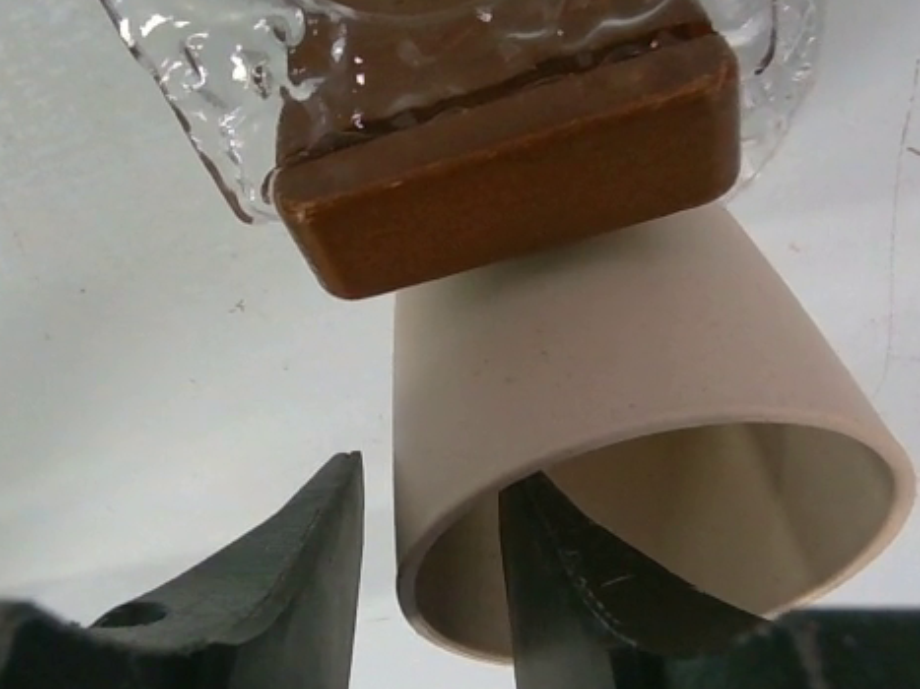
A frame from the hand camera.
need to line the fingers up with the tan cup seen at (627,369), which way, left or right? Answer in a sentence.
To line up with the tan cup seen at (627,369), the gripper must shift right.
